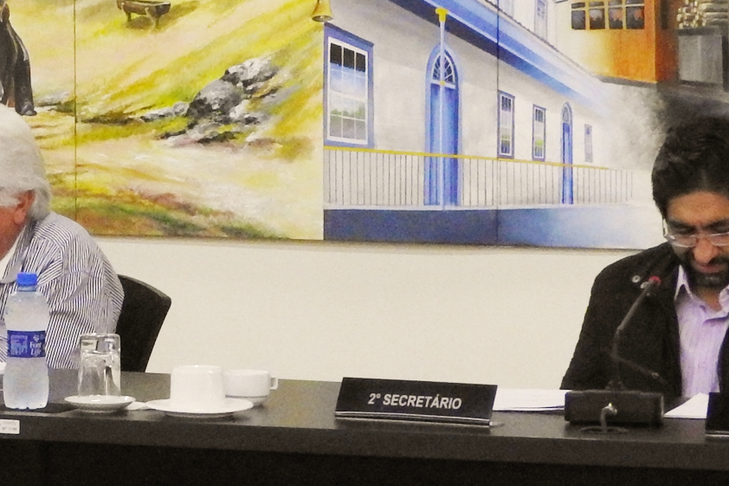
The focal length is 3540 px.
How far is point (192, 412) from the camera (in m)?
5.20
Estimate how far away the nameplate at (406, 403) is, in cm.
512.2
